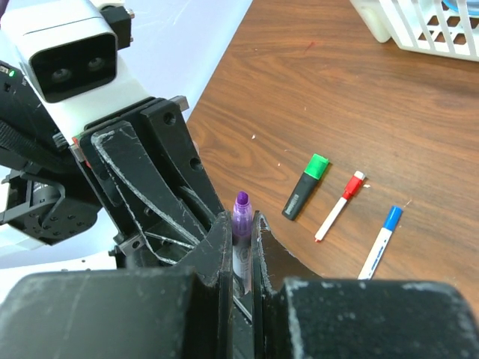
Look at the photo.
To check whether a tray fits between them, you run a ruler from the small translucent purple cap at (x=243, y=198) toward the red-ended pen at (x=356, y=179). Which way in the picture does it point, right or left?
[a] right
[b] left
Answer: [a] right
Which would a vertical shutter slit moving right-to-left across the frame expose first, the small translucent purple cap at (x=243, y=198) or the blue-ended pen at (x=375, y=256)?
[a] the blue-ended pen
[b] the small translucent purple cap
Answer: [a] the blue-ended pen
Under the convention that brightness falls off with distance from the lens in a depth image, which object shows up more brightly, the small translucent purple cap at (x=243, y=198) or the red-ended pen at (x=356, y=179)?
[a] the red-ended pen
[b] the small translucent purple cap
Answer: [b] the small translucent purple cap
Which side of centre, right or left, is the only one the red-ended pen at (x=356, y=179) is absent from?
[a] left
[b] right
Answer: [a] left
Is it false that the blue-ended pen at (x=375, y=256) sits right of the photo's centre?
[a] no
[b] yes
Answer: [a] no
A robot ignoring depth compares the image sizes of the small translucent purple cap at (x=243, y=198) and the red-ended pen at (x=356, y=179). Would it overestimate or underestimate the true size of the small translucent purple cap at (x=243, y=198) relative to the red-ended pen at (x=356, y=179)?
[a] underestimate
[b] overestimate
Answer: [b] overestimate
